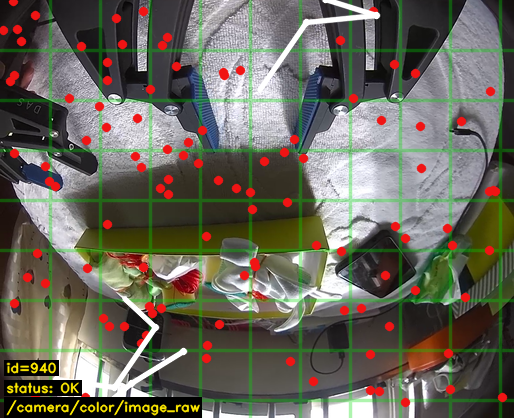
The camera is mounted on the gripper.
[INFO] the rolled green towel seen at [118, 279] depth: 18.1 centimeters.
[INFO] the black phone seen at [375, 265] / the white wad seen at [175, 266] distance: 21.5 centimeters.
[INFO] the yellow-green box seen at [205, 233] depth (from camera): 15.3 centimeters.
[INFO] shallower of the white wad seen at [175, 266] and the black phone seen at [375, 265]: The white wad.
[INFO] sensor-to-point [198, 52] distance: 8.6 centimeters.
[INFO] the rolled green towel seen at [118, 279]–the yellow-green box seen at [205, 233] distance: 14.6 centimeters.
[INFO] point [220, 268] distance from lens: 14.9 centimeters.
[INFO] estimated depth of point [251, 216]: 16.2 centimeters.
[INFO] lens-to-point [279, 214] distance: 16.1 centimeters.
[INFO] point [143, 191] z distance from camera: 14.9 centimeters.
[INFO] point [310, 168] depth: 13.4 centimeters.
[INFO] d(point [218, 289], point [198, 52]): 16.5 centimeters.
